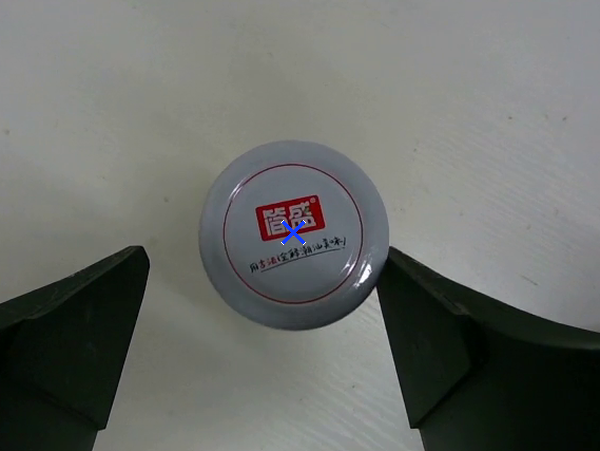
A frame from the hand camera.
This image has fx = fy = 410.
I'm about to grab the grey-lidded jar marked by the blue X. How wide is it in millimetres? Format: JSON {"value_mm": 61}
